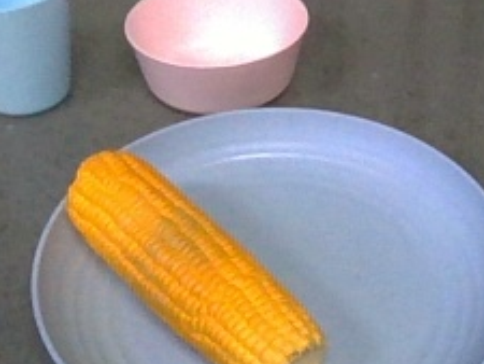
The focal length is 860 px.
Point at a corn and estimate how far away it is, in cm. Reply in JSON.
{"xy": [198, 278], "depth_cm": 36.9}
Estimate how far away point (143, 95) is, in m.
0.579
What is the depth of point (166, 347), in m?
0.385
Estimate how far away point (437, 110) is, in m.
0.558
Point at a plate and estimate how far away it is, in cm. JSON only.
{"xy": [366, 220], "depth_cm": 45.7}
